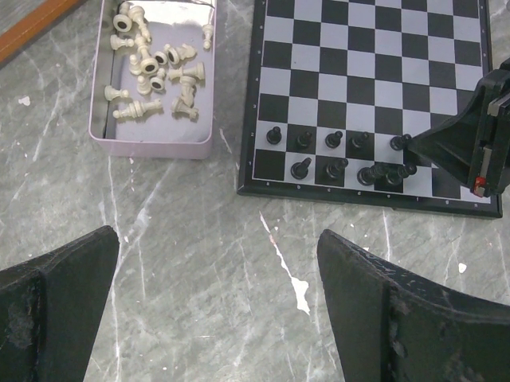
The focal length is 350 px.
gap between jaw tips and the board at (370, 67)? 32.6 centimeters
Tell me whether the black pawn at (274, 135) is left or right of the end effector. right
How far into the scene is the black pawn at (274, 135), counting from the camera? 35.3 centimeters
